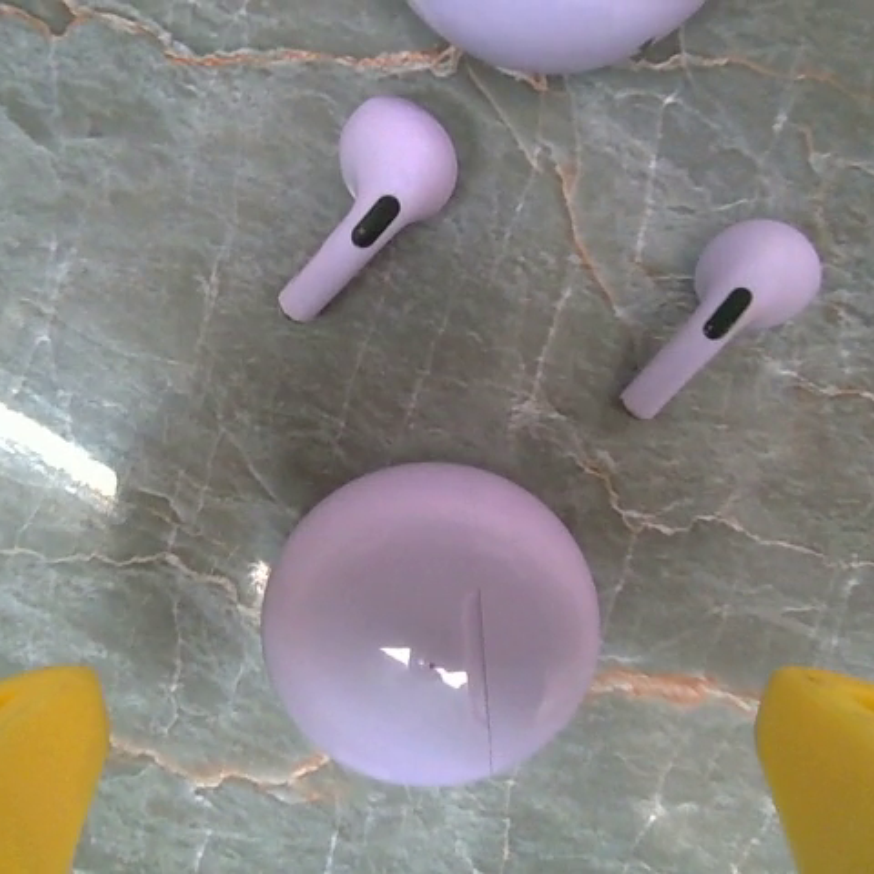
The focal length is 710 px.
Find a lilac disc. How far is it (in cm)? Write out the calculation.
Pixel: (432, 618)
Edge pixels: (263, 625), (598, 625)
Span in the image = 598 - 263 = 335 px
Physical span ≈ 4.8 cm
Distance from the camera = focal length × physical span / span in the image = 710 × 4.8 / 335 = 10.2 cm
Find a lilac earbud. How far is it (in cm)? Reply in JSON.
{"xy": [399, 164], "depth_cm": 9.1}
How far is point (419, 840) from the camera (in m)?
0.129
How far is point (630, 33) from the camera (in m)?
0.084
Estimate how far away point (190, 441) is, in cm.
11.0
